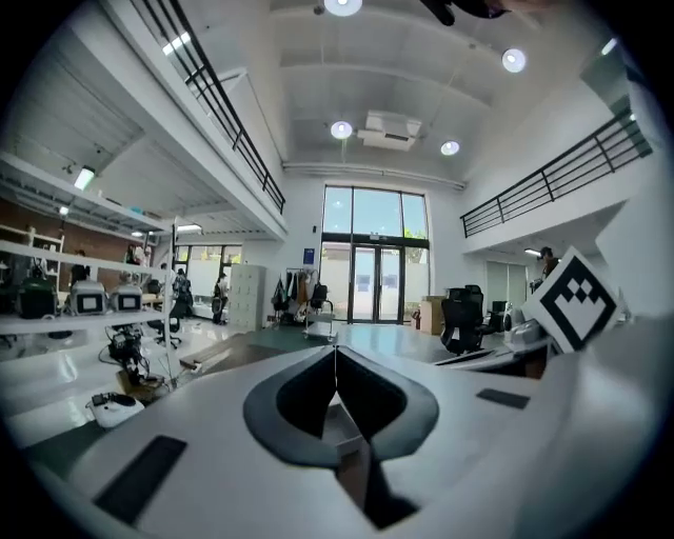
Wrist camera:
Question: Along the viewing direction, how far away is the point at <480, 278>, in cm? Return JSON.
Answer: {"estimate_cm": 463.5}

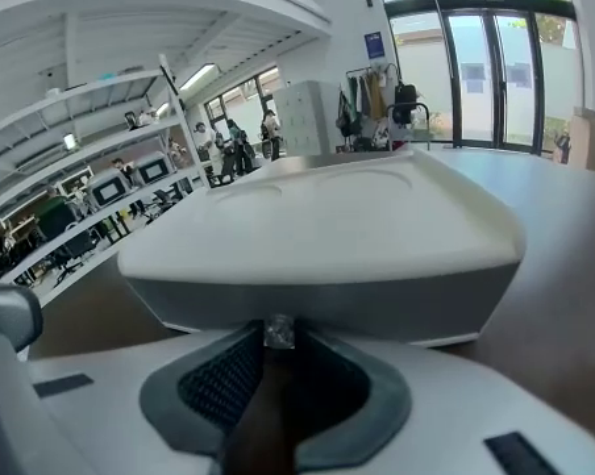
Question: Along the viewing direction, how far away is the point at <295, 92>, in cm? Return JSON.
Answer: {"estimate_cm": 347.5}

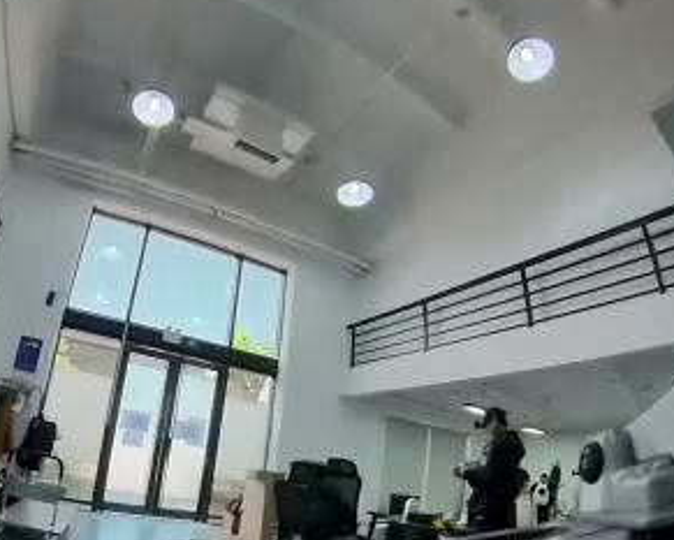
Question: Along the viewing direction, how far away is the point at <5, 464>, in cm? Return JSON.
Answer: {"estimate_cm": 225.6}

